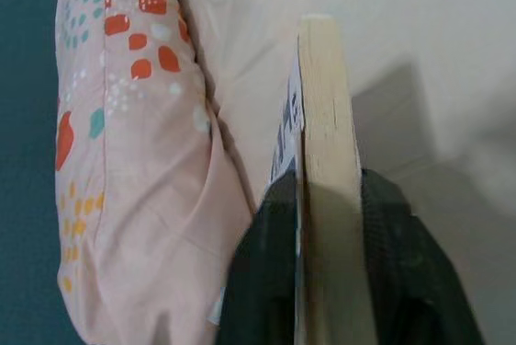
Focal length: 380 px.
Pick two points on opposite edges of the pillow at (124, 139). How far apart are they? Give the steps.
Real size: about 17.4 cm
Endpoints: (57, 141), (221, 137)
Apparent size = sqrt((221 - 57)^2 + (141 - 137)^2) = 164 px
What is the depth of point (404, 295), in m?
0.068
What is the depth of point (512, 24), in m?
0.160
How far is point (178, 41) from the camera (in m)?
0.418
